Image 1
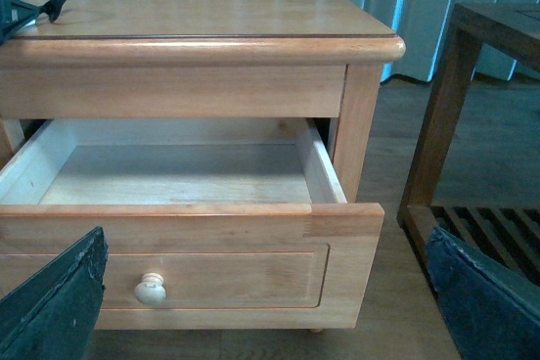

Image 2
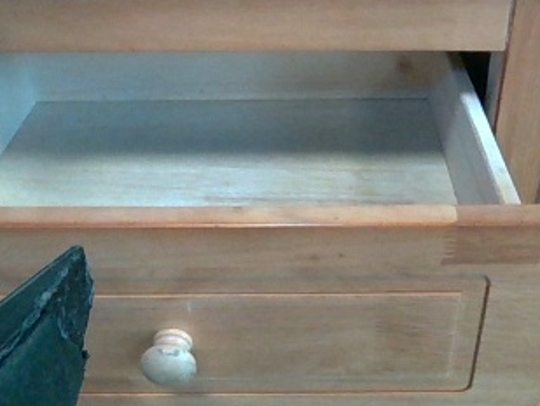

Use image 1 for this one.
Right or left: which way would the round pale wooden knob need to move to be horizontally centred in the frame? Right
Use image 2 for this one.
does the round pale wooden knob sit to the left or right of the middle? Left
